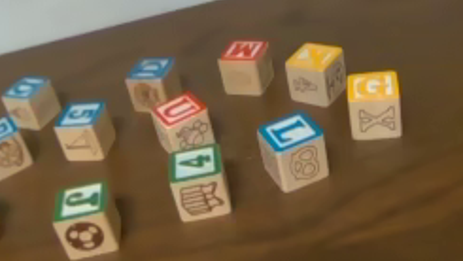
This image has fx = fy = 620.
To make the cube at 87,216 bump the block at 290,137 by a sideways shove, should the shove go rightward or leftward, as the camera sees it? -> rightward
With the camera turning leftward, would whatever is at the centre of the current view leave the shot later or earlier than the cube at 87,216? -> earlier
